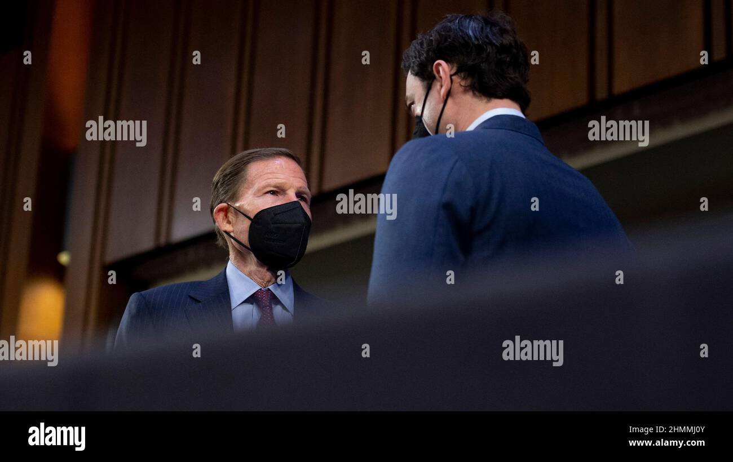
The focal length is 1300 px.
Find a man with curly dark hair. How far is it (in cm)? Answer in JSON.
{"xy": [476, 166], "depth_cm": 215.6}
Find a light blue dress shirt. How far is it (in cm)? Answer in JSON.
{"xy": [247, 300], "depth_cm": 260.3}
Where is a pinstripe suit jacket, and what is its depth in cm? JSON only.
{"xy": [192, 310], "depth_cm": 255.8}
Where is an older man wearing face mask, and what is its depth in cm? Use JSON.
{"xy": [253, 259], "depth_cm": 273.7}
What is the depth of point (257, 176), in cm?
280.8
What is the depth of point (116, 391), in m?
2.296
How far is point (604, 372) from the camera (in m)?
2.198
